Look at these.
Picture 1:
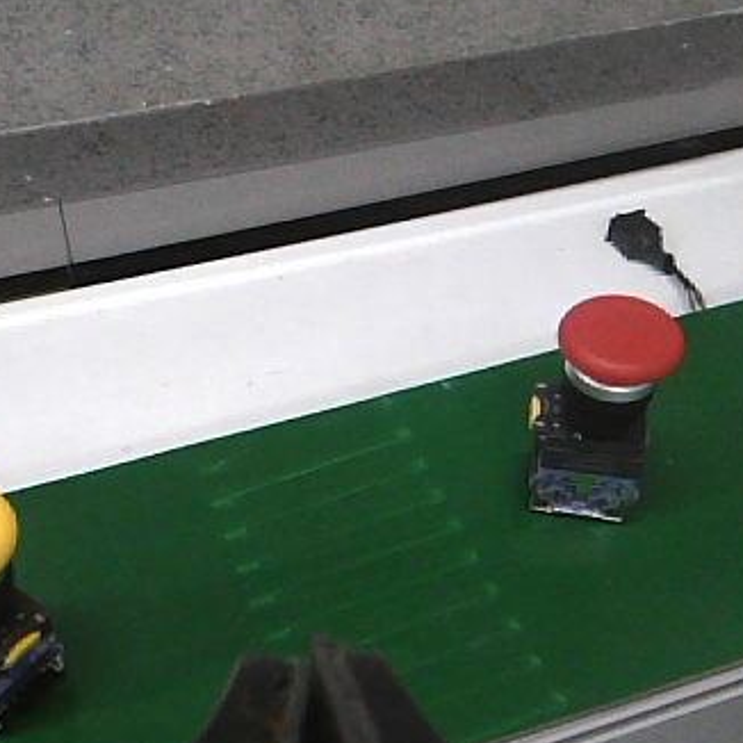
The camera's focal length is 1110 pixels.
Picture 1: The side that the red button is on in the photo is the right.
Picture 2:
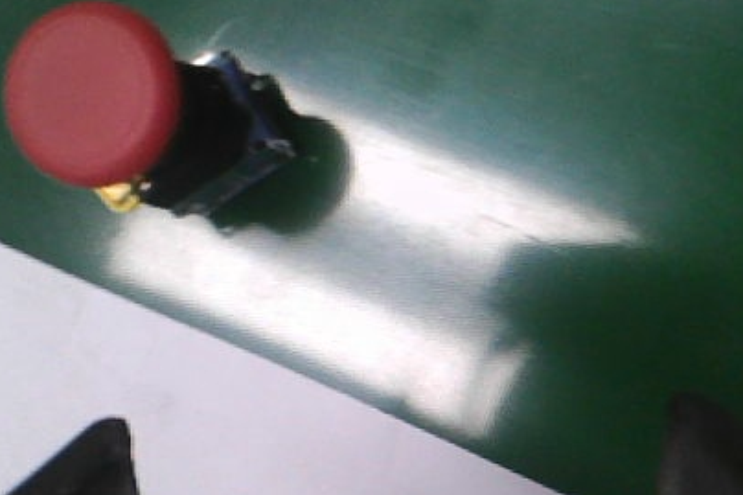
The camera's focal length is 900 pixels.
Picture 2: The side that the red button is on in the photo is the left.
